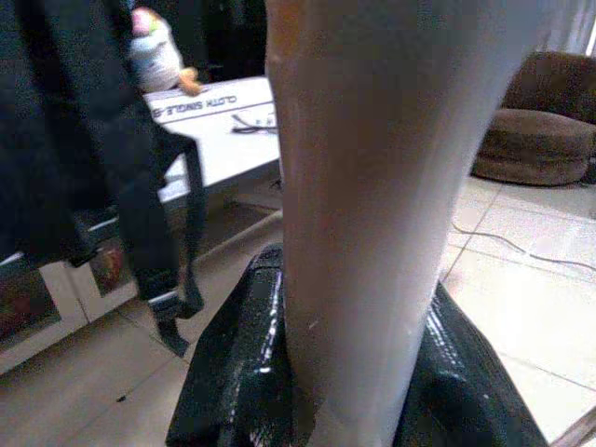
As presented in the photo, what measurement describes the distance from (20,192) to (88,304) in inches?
37.23

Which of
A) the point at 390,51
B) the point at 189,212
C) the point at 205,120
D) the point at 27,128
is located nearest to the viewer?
the point at 390,51

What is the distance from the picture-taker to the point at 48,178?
0.274 metres

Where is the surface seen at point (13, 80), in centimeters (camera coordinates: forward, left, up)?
(24.3, 18.5, 9.2)

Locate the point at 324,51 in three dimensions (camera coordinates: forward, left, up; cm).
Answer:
(5.2, -0.3, 2.4)

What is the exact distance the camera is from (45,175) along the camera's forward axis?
0.892 ft

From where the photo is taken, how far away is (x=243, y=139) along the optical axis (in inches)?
25.87

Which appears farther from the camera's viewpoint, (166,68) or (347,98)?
(166,68)

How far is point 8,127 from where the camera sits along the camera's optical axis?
250 millimetres

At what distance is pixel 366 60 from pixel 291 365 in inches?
1.86

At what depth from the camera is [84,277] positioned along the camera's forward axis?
1034mm

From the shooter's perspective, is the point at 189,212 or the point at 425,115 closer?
the point at 425,115

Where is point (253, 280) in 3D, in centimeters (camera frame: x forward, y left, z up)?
(7.1, 0.9, -1.1)

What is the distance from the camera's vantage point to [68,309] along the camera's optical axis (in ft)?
3.400

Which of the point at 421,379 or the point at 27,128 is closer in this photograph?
the point at 421,379

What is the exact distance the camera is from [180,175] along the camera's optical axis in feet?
1.551

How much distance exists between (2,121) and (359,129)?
0.286 metres

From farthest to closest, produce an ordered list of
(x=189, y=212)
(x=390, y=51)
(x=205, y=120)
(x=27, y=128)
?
1. (x=205, y=120)
2. (x=189, y=212)
3. (x=27, y=128)
4. (x=390, y=51)

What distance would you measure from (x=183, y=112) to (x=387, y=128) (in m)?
0.831

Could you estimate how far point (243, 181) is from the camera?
50.5cm

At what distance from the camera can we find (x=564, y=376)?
95.3 centimetres

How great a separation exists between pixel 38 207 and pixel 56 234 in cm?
2.6

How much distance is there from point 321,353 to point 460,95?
0.042 m
